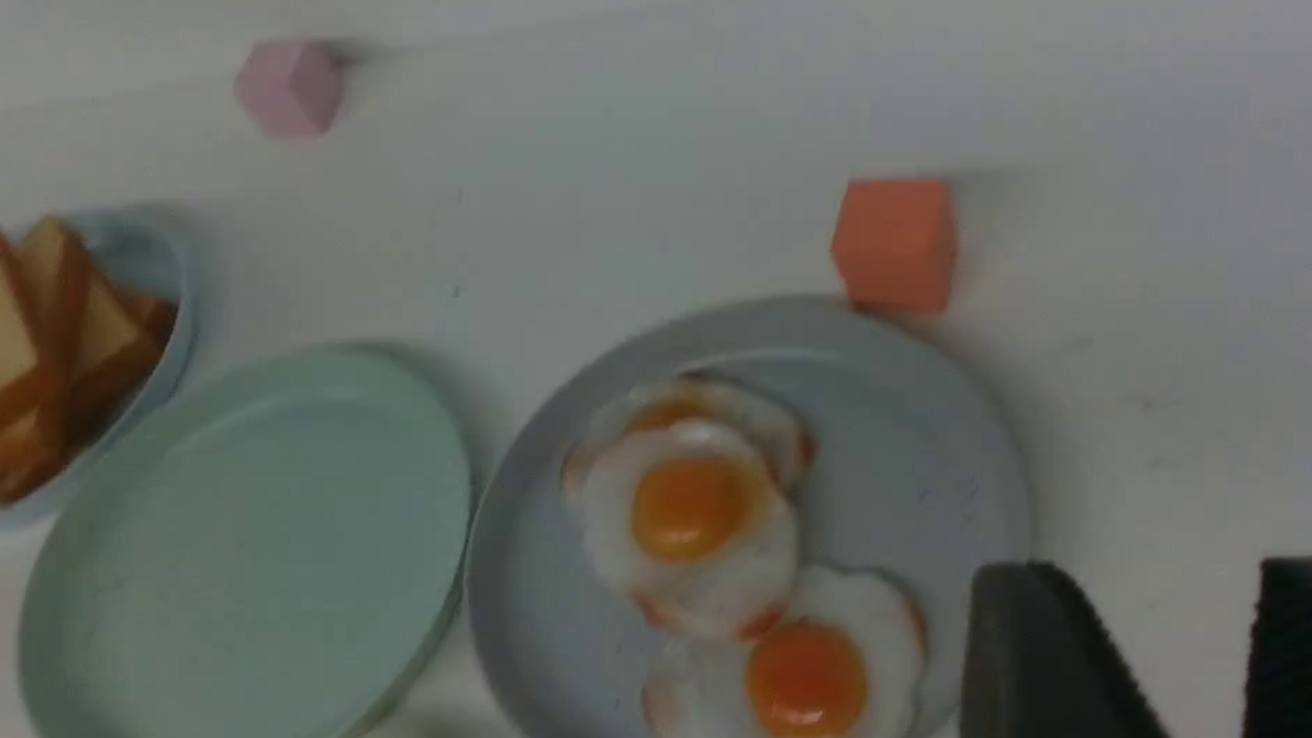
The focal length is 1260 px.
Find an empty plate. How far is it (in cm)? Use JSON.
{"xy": [247, 553], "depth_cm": 48.5}
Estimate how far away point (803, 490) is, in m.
0.423
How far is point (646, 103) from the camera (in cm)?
56.2
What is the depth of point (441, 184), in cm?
57.4
